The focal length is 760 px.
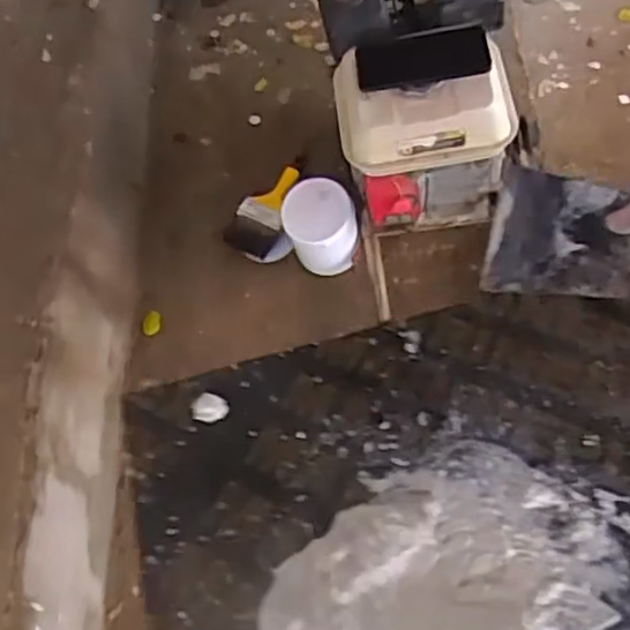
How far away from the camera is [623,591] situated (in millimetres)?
468

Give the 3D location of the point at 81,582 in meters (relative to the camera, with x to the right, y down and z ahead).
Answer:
(-0.341, 0.379, 1.143)

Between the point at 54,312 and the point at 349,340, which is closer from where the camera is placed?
the point at 349,340

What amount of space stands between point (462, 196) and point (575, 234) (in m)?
0.677

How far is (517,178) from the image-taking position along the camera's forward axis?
0.595m

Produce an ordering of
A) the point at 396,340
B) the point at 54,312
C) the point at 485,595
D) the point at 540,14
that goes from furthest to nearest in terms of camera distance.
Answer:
the point at 540,14 > the point at 54,312 > the point at 396,340 > the point at 485,595

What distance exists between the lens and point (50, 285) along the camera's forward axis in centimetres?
113.4

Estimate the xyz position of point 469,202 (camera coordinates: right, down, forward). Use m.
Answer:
(0.251, -0.190, 1.257)

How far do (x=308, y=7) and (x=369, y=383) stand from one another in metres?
1.304

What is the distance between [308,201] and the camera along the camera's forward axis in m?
1.229

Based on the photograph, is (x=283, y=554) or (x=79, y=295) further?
(x=79, y=295)

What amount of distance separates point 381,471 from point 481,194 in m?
0.819

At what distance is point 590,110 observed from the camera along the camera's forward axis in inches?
64.37

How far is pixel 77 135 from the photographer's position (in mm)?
1265

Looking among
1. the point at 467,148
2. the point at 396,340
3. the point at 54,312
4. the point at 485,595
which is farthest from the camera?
the point at 54,312

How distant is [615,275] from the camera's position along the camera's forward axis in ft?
1.814

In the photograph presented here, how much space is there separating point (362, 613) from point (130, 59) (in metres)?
1.260

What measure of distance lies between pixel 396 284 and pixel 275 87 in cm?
51.1

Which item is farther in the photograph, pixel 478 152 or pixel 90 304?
pixel 90 304

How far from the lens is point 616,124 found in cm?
162.9

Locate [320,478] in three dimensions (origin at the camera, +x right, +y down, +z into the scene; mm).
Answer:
(2, 104, 521)

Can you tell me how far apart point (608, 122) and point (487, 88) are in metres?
0.756

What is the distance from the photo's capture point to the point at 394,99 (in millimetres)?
1019
